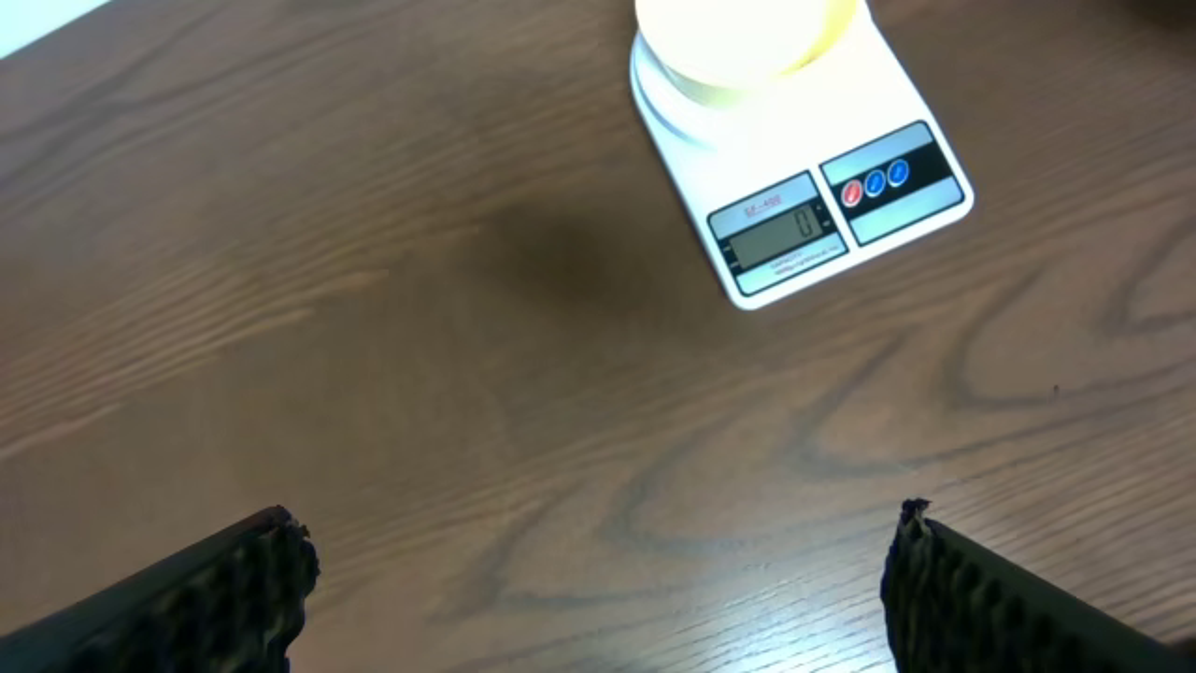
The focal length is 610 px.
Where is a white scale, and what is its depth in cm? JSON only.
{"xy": [815, 171], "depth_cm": 36.0}
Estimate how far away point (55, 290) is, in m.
0.459
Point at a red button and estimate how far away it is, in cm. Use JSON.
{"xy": [853, 189], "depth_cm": 35.6}
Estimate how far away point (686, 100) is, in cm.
36.5
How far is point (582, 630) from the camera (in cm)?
34.8
